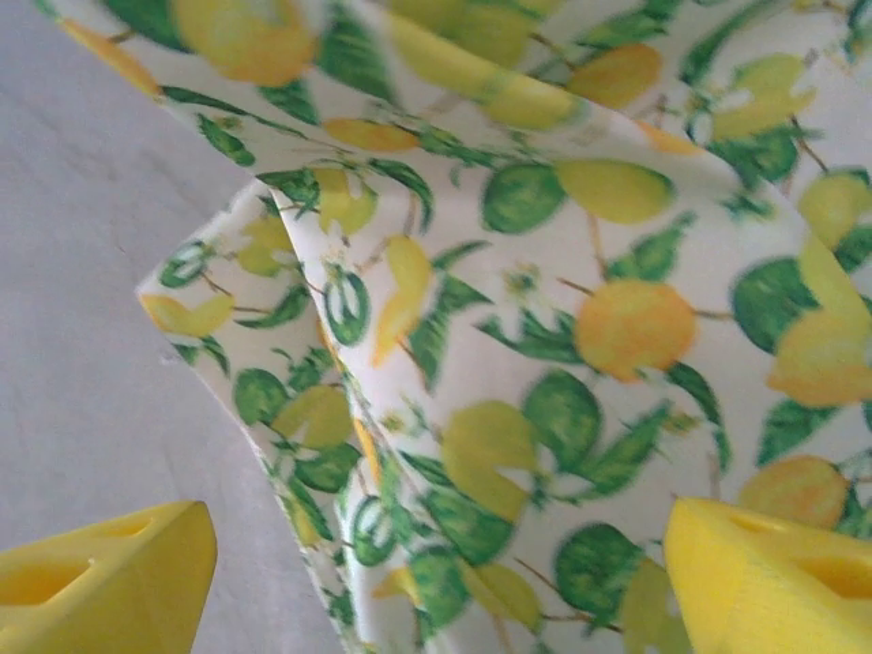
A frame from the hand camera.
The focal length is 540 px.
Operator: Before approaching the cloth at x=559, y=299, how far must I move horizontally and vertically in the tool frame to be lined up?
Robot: Right 1.1 inches, then up 1.0 inches.
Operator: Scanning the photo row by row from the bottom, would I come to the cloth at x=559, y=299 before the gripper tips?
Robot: No.
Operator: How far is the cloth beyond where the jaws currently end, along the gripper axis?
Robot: 1.7 inches.
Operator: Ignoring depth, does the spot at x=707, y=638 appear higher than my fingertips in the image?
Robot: No.
